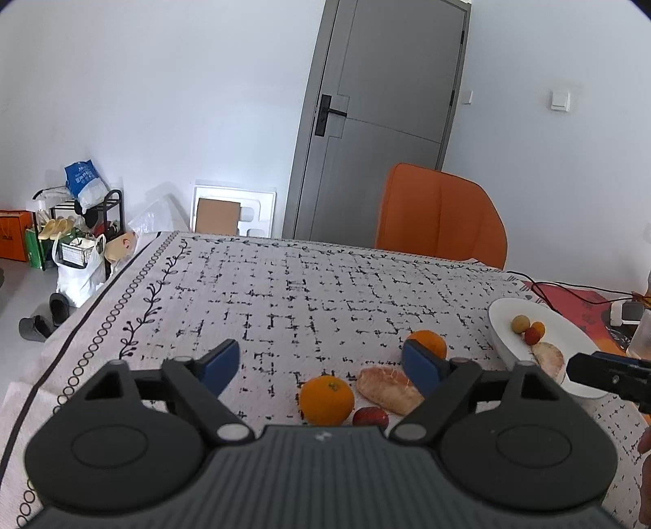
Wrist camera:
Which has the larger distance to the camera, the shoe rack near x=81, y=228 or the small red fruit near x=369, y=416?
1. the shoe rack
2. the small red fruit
1
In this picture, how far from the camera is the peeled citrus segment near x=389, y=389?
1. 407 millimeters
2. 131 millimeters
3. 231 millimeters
3
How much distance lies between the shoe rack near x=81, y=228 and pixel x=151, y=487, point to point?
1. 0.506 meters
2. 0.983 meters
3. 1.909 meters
3
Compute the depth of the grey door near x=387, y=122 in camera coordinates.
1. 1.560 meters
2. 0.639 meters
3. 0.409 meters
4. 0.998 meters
1
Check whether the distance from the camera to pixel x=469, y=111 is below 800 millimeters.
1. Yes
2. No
2
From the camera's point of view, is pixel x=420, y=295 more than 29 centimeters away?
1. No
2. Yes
2
